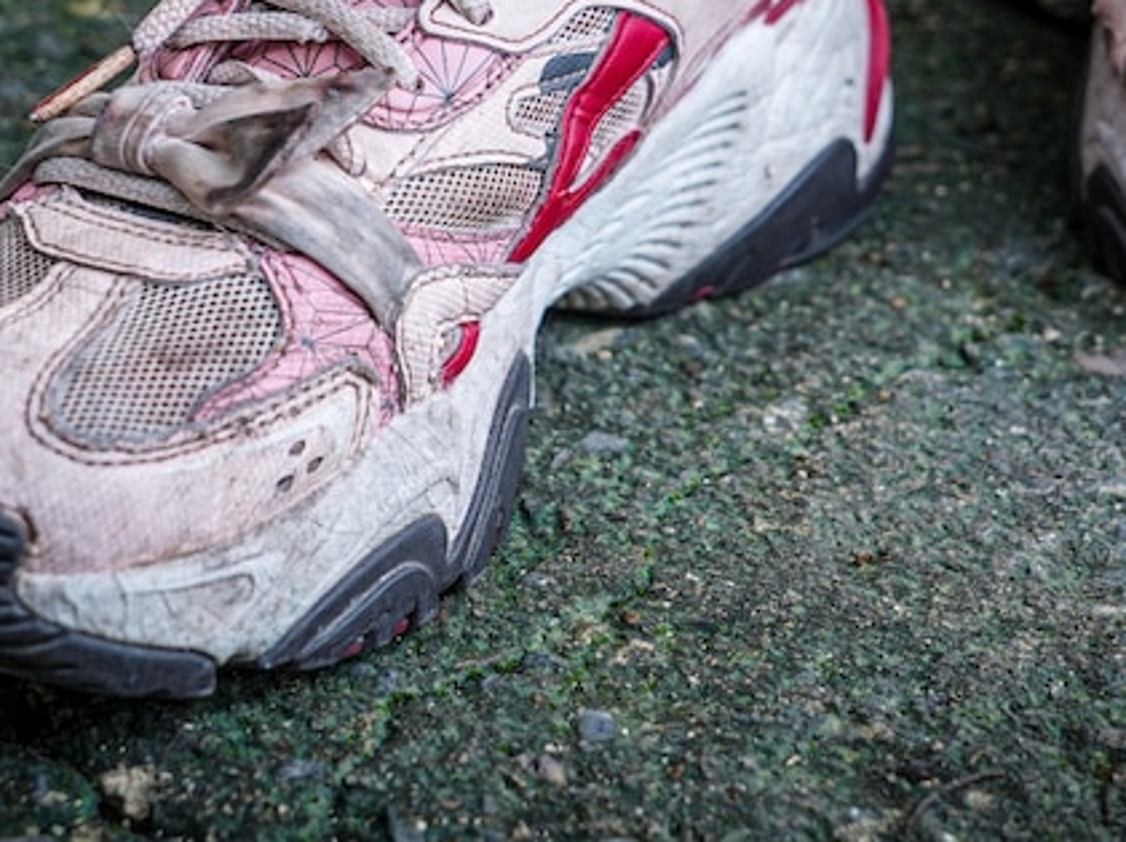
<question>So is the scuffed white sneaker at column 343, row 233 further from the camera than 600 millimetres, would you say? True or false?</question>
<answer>False</answer>
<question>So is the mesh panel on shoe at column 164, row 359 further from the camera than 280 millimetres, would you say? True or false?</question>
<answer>True</answer>
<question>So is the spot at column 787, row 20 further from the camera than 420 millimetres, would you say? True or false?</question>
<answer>True</answer>
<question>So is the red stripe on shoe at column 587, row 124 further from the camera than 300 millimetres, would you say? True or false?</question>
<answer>True</answer>
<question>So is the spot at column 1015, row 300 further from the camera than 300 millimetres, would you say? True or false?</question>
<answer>True</answer>
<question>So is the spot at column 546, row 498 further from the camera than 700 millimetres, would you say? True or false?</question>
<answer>False</answer>
